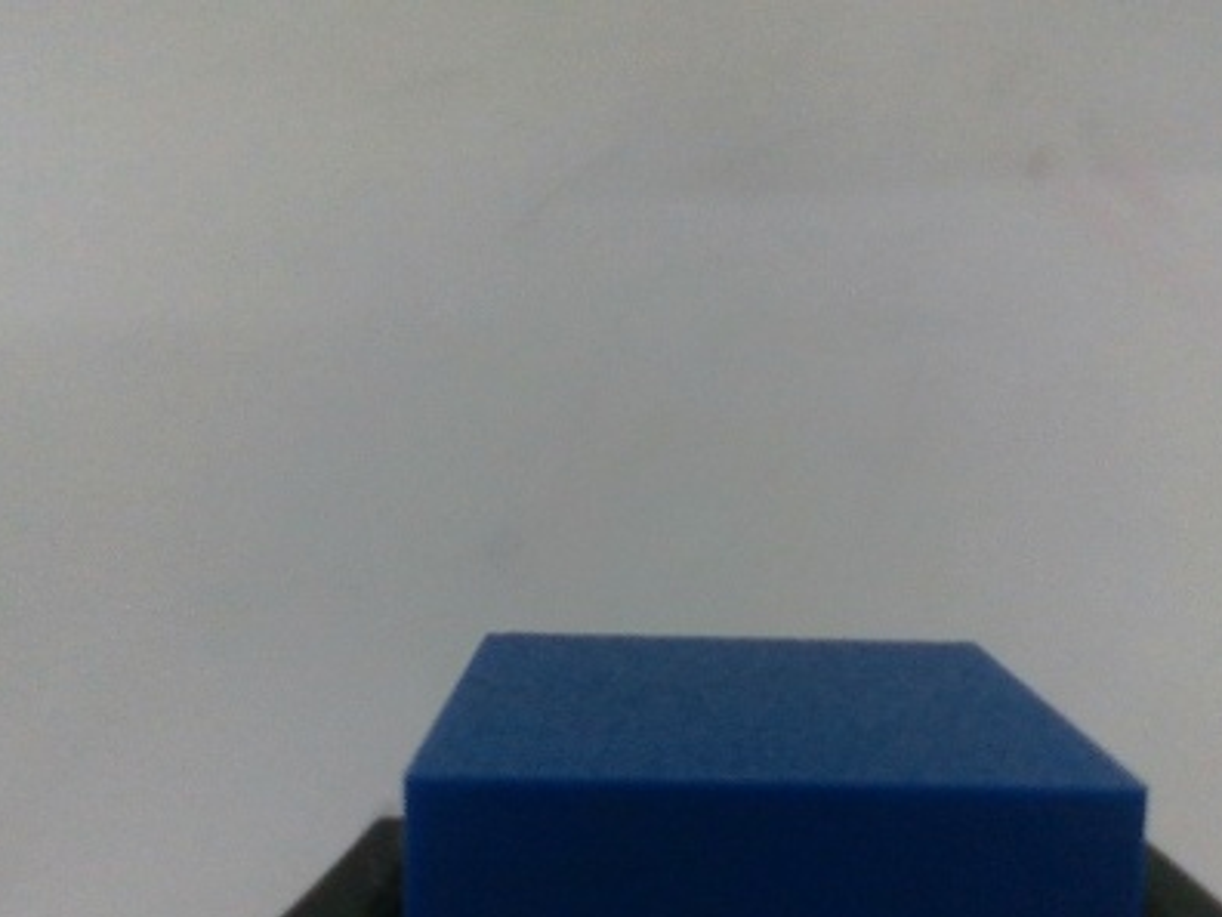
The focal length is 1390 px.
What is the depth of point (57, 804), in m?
0.278
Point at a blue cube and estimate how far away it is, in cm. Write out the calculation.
Location: (776, 850)
Edges: (405, 872), (1140, 872)
Size in the image = 1140 - 405 = 735 px
Physical size ≈ 5.3 cm
Depth = focal length × physical size / size in the image = 1390 × 5.3 / 735 = 10.0 cm
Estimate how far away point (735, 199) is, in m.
0.279
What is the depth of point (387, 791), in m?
0.281
